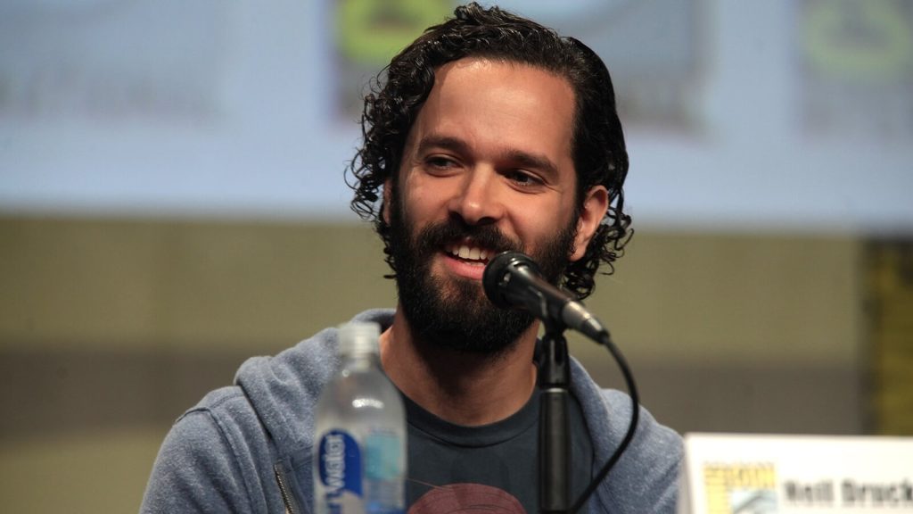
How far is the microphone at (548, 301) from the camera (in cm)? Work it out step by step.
Edges: (483, 285), (608, 332)
Actual size parallel to the image plane ≈ 8.9 cm
Size in pixels = √((608 - 483)² + (332 - 285)²) = 134 px
Focal length ≈ 6450 px
Depth = focal length × actual size / size in pixels = 6450 × 8.9 / 134 = 428.4 cm
